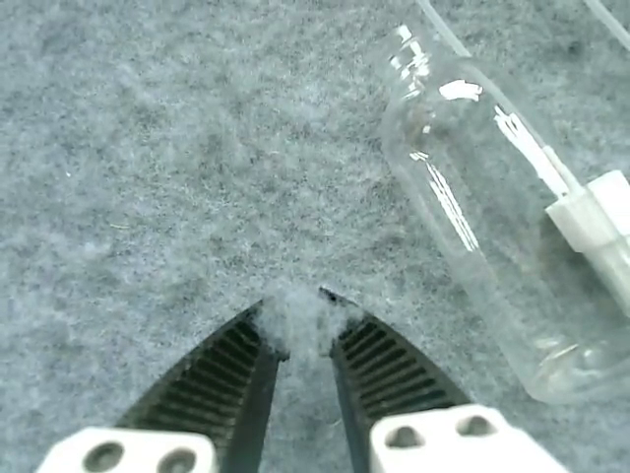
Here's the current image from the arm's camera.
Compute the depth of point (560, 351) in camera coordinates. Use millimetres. 141 mm from the camera.
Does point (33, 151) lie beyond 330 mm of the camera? No.
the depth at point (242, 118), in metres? Approximately 0.156 m.
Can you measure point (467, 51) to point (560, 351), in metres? roughly 0.106 m
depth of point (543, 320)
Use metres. Estimated at 0.143 m.
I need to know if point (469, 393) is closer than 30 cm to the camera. Yes.
